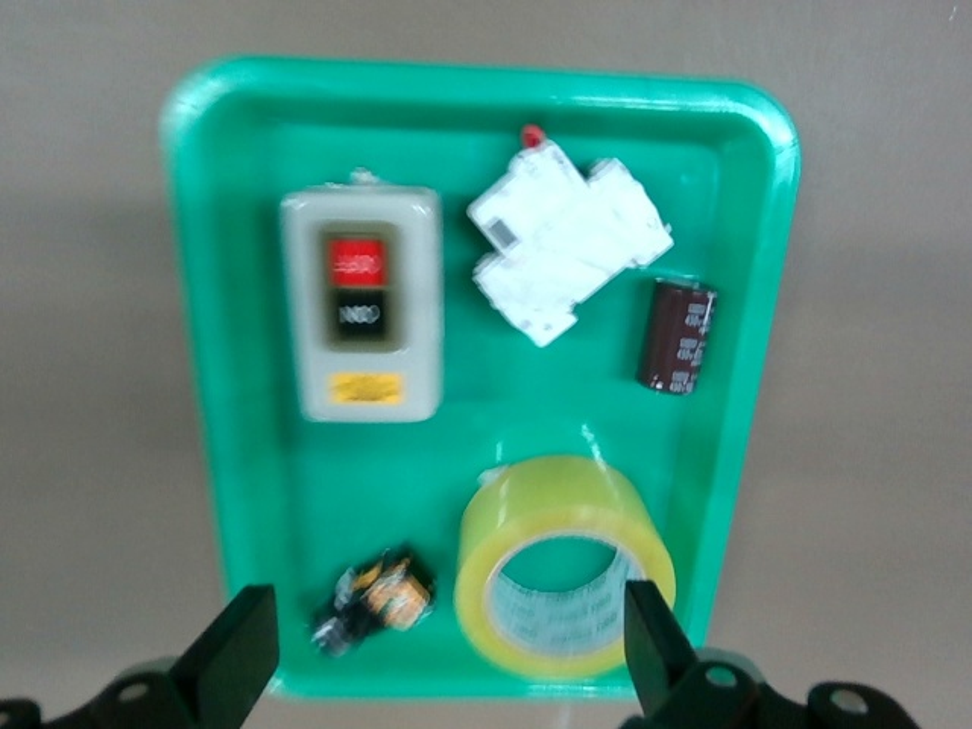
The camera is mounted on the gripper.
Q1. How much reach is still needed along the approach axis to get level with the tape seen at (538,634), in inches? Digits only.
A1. 5.9

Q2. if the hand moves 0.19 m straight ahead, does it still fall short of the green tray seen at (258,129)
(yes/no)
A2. no

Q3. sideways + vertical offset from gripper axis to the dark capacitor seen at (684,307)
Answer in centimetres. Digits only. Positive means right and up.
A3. [9.8, 8.2]

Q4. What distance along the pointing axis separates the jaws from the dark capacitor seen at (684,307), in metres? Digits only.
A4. 0.111

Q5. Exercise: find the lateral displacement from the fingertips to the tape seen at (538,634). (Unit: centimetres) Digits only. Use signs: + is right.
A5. 3.6

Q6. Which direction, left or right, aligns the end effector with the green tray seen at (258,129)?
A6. left

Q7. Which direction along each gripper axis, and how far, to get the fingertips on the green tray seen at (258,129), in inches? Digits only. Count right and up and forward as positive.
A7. [-3.6, 6.2, 4.1]

